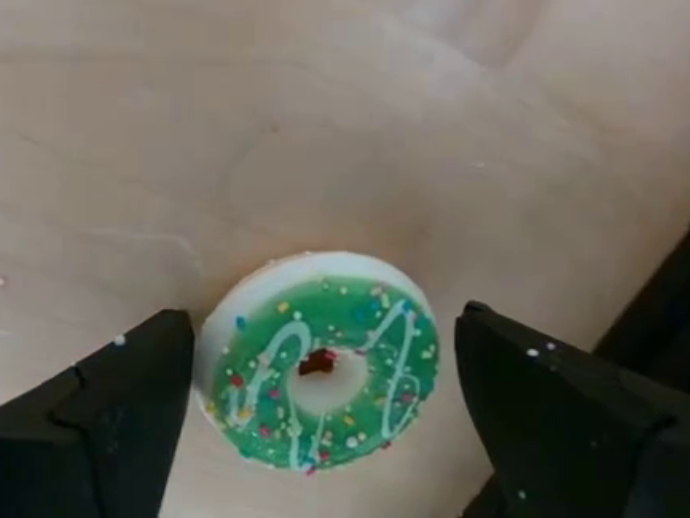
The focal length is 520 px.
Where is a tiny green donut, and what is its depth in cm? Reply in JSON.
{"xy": [329, 305], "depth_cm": 9.2}
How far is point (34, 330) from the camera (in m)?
0.101
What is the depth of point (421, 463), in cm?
13.2
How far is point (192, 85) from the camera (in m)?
0.086
